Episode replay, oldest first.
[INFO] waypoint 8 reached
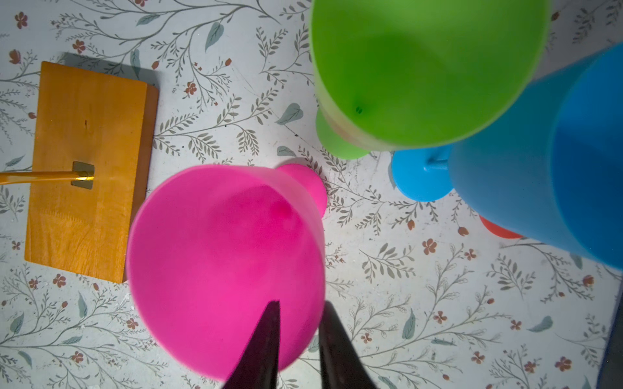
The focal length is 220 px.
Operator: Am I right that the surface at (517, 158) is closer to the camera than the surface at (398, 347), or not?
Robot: yep
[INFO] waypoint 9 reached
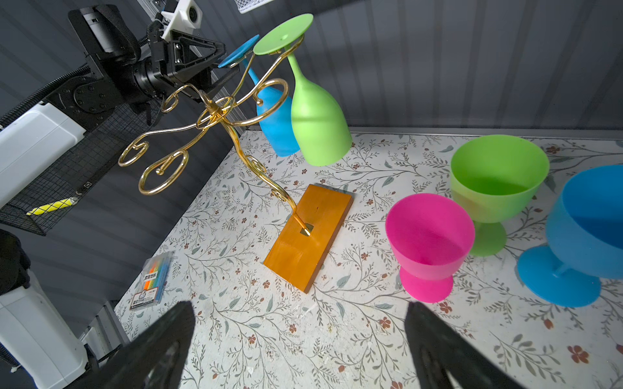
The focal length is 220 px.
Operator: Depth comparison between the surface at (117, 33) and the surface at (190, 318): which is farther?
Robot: surface at (117, 33)
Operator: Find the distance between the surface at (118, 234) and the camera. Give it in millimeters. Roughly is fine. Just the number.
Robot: 680
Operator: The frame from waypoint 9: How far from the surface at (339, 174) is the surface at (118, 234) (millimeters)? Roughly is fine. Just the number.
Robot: 697
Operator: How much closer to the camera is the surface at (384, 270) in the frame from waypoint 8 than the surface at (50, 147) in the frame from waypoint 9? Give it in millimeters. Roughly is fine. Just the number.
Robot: 43
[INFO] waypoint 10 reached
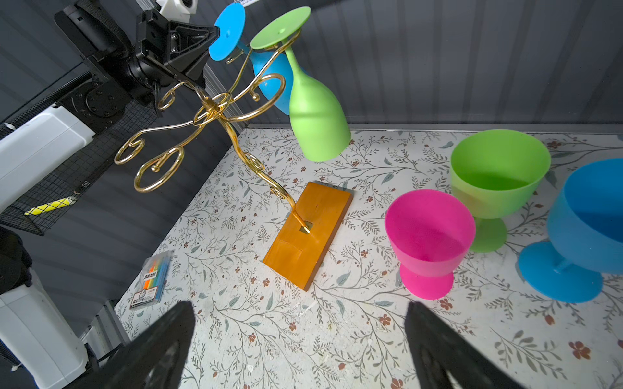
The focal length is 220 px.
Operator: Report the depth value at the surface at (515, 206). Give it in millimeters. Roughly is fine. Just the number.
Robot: 241
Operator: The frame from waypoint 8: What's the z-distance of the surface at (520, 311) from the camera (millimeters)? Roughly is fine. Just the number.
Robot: 246
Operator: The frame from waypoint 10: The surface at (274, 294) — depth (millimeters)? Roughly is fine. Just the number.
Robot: 448
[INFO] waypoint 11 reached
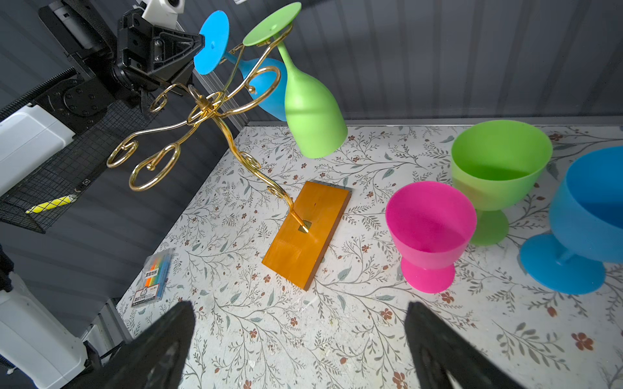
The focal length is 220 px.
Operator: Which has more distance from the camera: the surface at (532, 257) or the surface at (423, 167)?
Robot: surface at (423, 167)
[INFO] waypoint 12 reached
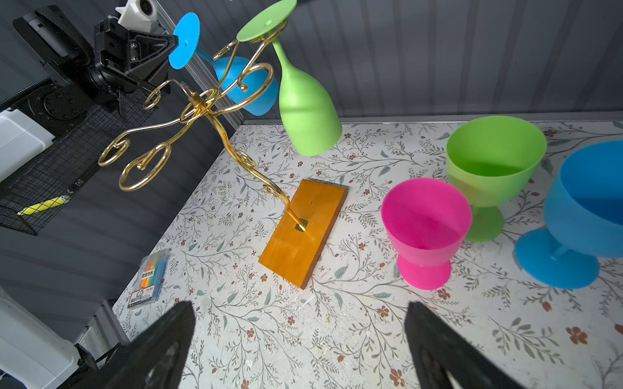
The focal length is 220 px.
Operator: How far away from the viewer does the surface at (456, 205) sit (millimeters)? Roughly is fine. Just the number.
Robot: 241
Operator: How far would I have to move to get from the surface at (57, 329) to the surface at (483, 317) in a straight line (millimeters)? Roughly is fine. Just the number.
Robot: 990
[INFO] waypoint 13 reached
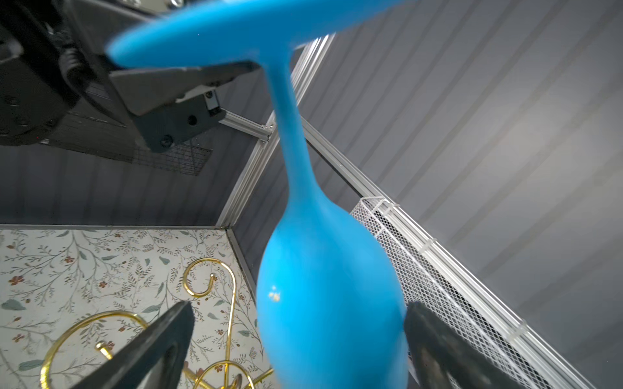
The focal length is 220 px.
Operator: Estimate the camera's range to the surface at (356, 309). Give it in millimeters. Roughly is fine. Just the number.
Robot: 78
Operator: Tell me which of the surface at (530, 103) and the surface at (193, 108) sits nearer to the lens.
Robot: surface at (193, 108)
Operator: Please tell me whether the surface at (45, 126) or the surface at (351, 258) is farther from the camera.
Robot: surface at (45, 126)
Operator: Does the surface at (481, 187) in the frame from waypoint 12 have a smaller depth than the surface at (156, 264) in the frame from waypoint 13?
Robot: yep
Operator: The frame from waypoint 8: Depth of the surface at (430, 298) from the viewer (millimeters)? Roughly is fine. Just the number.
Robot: 251
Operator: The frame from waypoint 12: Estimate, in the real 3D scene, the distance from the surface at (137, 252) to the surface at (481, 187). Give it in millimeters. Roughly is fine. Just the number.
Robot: 909
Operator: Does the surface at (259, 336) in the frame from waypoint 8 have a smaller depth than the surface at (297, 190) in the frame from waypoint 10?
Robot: yep
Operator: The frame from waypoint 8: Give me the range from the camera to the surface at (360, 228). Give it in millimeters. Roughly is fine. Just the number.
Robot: 250
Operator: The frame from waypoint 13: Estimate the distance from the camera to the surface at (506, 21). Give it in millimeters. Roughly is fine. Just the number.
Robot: 354
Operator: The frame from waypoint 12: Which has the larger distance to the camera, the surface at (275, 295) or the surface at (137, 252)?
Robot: surface at (137, 252)
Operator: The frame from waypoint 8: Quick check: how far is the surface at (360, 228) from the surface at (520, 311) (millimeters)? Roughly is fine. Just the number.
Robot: 200
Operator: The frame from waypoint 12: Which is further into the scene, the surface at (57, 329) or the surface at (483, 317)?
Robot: surface at (57, 329)
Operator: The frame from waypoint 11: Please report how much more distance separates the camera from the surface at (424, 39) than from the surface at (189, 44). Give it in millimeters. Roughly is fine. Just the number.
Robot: 112
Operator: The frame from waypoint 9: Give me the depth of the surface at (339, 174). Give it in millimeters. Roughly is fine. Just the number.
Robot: 556
